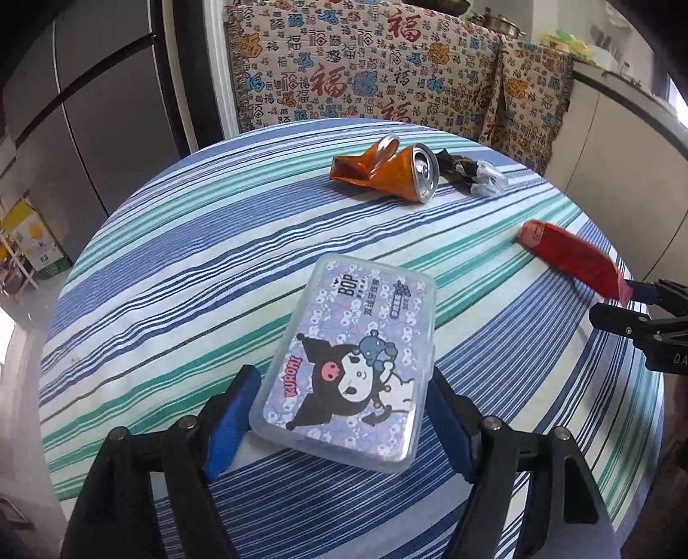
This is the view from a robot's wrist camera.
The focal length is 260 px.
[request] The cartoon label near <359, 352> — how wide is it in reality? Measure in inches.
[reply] 2.1in.
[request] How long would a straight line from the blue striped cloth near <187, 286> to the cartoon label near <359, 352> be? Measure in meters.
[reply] 0.129m.
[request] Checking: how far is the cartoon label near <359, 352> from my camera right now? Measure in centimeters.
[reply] 9.7cm.
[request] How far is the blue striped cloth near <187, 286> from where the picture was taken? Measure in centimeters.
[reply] 15.7cm.
